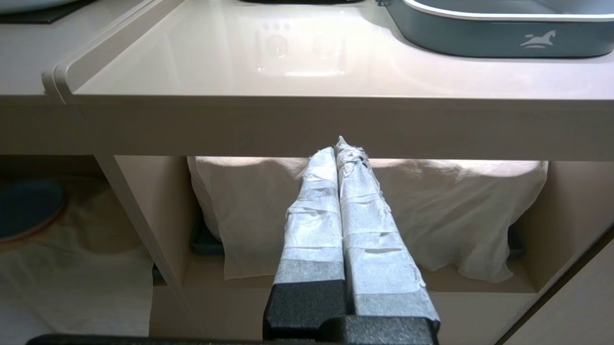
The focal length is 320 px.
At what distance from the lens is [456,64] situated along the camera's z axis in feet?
1.40

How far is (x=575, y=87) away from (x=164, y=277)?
2.488 ft

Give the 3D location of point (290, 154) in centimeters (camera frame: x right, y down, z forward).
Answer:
(-2.1, -2.5, 42.3)

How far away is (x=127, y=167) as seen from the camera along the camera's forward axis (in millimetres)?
485

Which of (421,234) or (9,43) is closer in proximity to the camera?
(9,43)

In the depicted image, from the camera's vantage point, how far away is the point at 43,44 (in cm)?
48.3

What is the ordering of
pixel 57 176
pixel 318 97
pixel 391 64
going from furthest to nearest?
1. pixel 57 176
2. pixel 391 64
3. pixel 318 97

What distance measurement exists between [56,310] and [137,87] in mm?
639

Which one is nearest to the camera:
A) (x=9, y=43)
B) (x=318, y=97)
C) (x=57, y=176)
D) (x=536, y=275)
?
(x=318, y=97)

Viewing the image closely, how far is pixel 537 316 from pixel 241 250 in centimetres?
71.9

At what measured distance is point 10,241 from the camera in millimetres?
676

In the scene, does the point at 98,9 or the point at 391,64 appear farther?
the point at 98,9

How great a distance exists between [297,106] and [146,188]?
0.33 meters

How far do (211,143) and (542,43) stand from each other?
469 mm

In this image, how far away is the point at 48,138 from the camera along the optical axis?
413mm

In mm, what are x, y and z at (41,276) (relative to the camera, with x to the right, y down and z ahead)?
(-565, 222, 677)

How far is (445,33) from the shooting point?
44.0 cm

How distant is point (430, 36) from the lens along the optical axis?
454 mm

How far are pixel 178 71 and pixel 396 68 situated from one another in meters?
0.28

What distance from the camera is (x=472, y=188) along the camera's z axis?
599 millimetres

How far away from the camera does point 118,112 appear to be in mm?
381

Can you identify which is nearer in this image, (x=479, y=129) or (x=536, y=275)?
(x=479, y=129)

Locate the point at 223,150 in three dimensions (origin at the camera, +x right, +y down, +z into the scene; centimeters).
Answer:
(-10.9, -3.0, 42.0)
